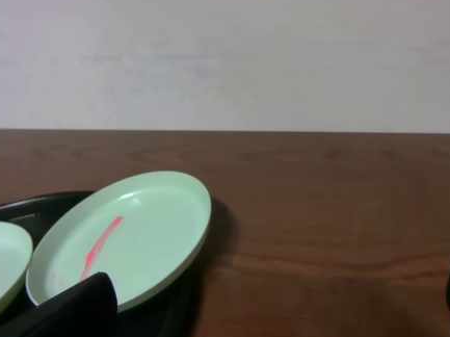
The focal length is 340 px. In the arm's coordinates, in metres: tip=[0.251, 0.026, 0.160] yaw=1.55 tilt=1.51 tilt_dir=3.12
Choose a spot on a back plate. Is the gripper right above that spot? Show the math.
Back plate: at (124, 248)
Going straight down, the gripper lands: below the picture
Gap right in the picture ~ -0.160 m
Gap up in the picture ~ 0.201 m
Picture right, in the arm's axes = (cos(yaw), sin(yaw)) = (cos(1.55), sin(1.55)) = (0.021, 1.000)
Picture up, in the arm's axes = (-sin(yaw), cos(yaw)) = (-1.000, 0.021)
Move = gap right * picture right + gap up * picture up = -0.160 * (0.021, 1.000) + 0.201 * (-1.000, 0.021) = (-0.204, -0.156) m
Target = tip + move = (0.251, 0.026) + (-0.204, -0.156) = (0.047, -0.130) m
Length of the move = sqrt((-0.204)**2 + (-0.156)**2) = 0.257 m
Lined up (within 0.02 m)? 0.257 >= 0.02, so no
